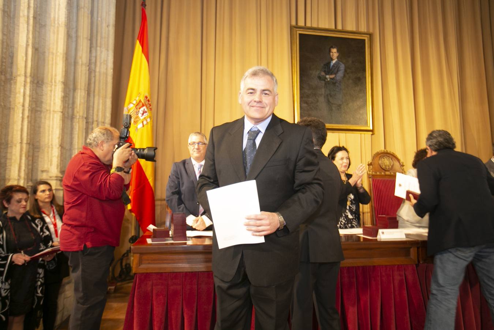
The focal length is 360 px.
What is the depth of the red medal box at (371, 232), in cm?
268.2
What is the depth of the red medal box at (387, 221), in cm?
294.9
